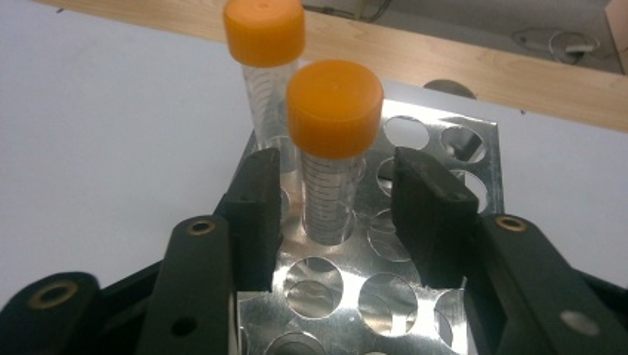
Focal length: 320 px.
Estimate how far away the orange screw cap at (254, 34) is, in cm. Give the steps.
Real span ≈ 1.9 cm
Endpoints: (227, 34), (304, 34)
Span in the image = 304 - 227 = 77 px
Depth = focal length * real span / span in the image = 320 * 1.9 / 77 = 7.9 cm
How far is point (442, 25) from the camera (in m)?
1.473
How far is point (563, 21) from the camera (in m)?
1.545
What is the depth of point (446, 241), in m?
0.073
